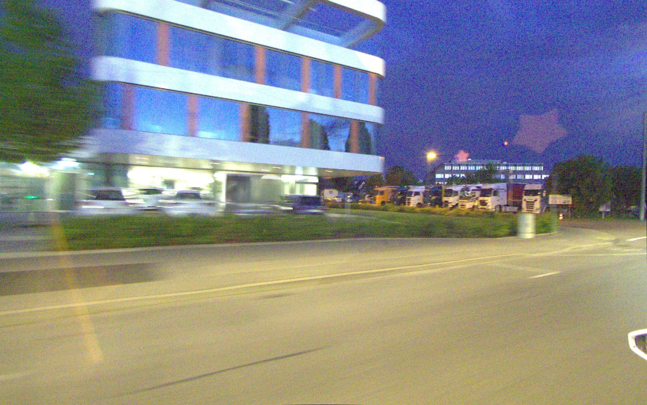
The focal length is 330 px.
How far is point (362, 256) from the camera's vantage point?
370 inches

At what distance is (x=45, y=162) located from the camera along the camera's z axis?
11.9m

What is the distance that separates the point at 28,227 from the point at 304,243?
9.67 meters

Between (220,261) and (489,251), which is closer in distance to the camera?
(220,261)

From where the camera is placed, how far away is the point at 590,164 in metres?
34.1

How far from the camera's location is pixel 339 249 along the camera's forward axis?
10.5 metres

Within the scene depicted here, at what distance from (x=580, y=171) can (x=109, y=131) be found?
136 feet

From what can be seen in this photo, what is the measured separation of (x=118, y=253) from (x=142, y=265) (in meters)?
1.69

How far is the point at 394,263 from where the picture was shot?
334 inches

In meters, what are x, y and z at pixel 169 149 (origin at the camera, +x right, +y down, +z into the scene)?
(-8.49, -2.91, 17.97)

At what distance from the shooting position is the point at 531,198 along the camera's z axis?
134 feet

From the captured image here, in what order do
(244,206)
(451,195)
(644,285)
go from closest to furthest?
(644,285) < (244,206) < (451,195)

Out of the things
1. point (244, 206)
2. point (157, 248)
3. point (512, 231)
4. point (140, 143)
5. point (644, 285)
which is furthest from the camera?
point (140, 143)

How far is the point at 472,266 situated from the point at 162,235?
30.0ft

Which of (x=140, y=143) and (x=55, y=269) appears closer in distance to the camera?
(x=55, y=269)

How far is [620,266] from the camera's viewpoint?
343 inches

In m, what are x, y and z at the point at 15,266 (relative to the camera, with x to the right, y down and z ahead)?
(-6.69, 1.28, 7.15)

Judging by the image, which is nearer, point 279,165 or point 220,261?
point 220,261

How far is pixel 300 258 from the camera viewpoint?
900cm

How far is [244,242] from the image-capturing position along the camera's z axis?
1070 centimetres

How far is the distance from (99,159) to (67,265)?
15.5 meters

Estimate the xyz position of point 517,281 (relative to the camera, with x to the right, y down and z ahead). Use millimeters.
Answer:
(4054, 1549, 7009)

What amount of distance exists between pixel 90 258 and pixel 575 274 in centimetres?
1148
